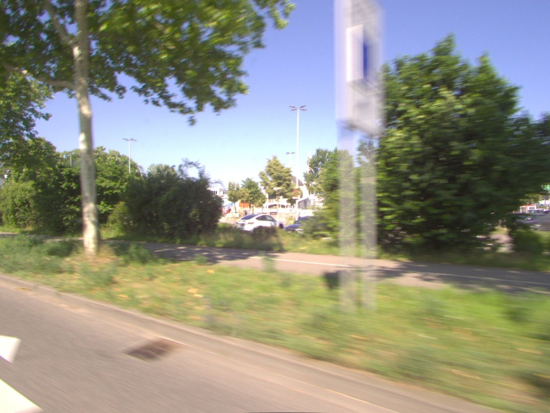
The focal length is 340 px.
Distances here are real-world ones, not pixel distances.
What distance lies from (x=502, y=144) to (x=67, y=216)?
994 inches

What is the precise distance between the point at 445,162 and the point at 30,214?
3331cm

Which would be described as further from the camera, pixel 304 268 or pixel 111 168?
pixel 111 168

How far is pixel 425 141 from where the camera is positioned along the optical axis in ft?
33.8

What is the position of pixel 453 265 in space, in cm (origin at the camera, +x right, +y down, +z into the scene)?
(492, 157, 917)

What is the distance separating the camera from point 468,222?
30.6ft

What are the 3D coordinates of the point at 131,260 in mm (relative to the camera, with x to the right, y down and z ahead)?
(-3912, 1430, 9306)

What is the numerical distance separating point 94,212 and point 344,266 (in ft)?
23.4

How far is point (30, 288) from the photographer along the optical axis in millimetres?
6671

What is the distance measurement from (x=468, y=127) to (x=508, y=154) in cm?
143

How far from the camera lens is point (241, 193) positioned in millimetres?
49959

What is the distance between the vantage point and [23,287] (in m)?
6.91

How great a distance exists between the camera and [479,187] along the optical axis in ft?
27.9

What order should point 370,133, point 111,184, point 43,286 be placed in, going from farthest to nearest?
1. point 111,184
2. point 43,286
3. point 370,133

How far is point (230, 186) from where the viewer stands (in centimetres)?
5002

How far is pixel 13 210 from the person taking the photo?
2945cm

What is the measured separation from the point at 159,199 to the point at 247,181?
52610mm

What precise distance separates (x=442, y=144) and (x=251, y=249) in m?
7.82

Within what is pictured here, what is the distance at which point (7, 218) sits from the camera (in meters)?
29.7

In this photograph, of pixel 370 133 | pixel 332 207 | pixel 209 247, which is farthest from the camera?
pixel 209 247

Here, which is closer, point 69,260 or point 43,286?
point 43,286

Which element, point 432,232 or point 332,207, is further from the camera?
point 332,207

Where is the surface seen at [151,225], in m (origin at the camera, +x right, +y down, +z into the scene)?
(-7.17, 1.08, 19.86)
